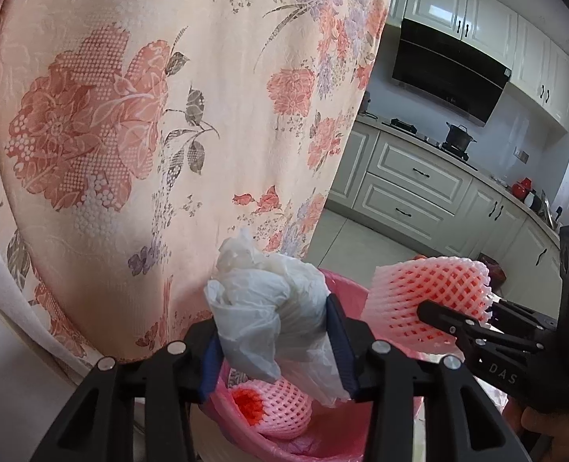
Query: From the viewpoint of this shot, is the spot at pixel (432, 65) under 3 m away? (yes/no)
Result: Yes.
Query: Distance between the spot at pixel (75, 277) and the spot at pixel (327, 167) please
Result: 0.562 m.
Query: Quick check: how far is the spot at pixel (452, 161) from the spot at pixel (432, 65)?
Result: 0.822 m.
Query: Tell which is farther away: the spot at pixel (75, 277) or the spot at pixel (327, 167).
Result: The spot at pixel (327, 167).
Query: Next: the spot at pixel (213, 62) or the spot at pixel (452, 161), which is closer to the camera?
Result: The spot at pixel (213, 62).
